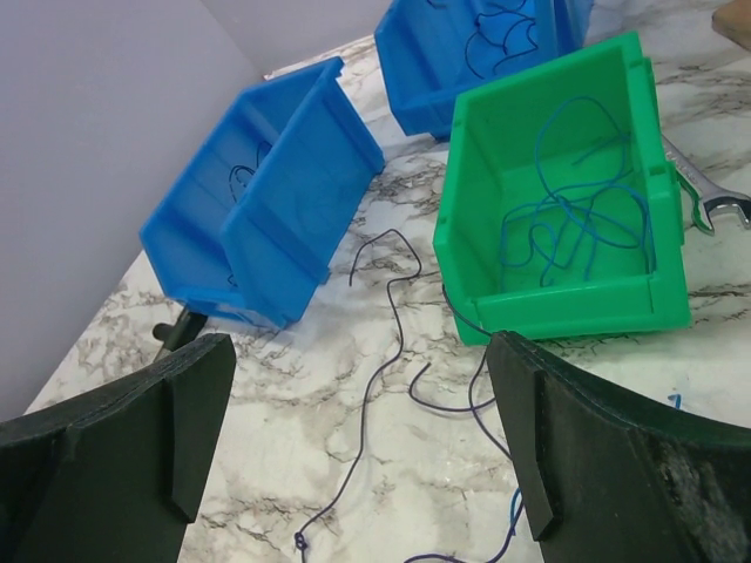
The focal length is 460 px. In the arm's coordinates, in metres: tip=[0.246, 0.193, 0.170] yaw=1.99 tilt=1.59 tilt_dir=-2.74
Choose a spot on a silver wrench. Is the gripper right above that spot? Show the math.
Silver wrench: at (712, 199)
Where the gripper would land: (512, 482)
Offset right in the picture ~ 0.156 m
Offset up in the picture ~ 0.133 m
Picture right, in the arm's axes = (cos(yaw), sin(yaw)) = (cos(1.99), sin(1.99)) = (-0.407, 0.913)
Picture up, in the arm's axes = (-sin(yaw), cos(yaw)) = (-0.913, -0.407)
Move = offset right * picture right + offset up * picture up = 0.156 * (-0.407, 0.913) + 0.133 * (-0.913, -0.407) = (-0.185, 0.088) m
Target = tip + move = (0.246, 0.193) + (-0.185, 0.088) = (0.061, 0.281) m
Length of the move = sqrt((-0.185)**2 + 0.088**2) = 0.205 m
Lined up (within 0.02 m)? 0.205 >= 0.02, so no
